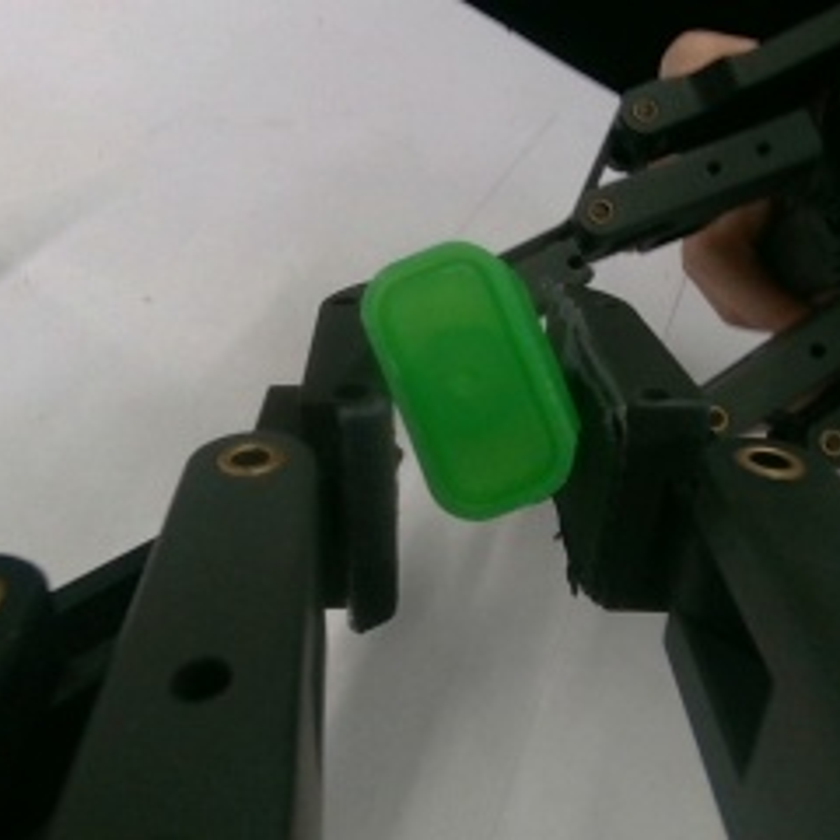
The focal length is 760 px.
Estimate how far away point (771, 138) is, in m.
0.146
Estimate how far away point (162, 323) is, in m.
0.223
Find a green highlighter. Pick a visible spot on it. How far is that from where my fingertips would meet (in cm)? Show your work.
Where the fingertips would meet: pixel (450, 387), depth ≈ 10.8 cm
Green highlighter: pixel (470, 369), depth ≈ 8.6 cm
Forward = object depth - fingertip depth = 8.6 - 10.8 = -2.2 cm
Right of the fingertips ≈ 0.1 cm
Down from the fingertips ≈ -0.1 cm
Distance = √(forward² + right² + down²) = √((-2.2)² + 0.1² + (-0.1)²) = 2.2 cm
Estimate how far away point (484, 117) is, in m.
0.366
